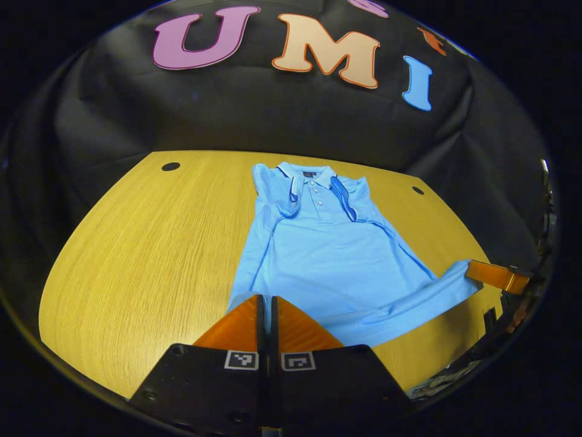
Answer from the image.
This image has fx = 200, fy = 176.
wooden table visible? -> yep
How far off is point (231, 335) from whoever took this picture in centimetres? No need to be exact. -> Around 8 cm.
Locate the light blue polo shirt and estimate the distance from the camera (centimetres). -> (330, 255), 29 cm
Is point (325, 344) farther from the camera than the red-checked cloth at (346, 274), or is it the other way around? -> There isn't a red-checked cloth in this view.
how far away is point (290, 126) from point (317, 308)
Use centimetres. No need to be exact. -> Best guess: 53 cm.
